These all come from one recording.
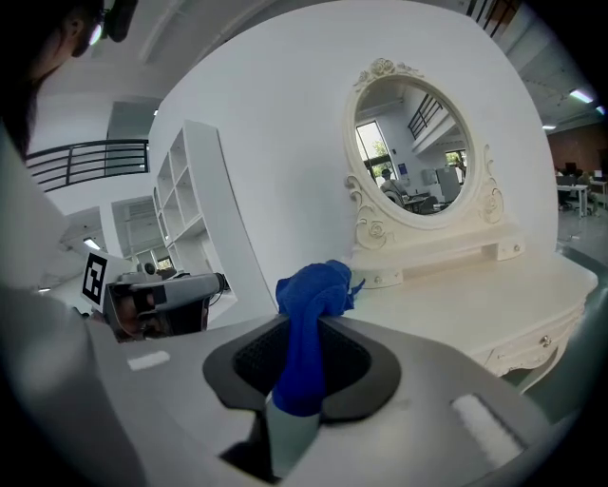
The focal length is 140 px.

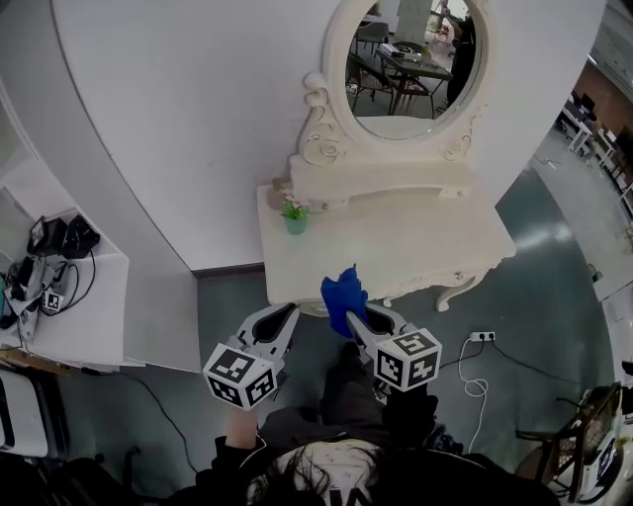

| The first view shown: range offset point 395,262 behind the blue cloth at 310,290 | 31.4 cm |
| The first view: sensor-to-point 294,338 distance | 9.6 cm |
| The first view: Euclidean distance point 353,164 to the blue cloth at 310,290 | 53.1 cm |
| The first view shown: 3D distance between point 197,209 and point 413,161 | 125.6 cm |
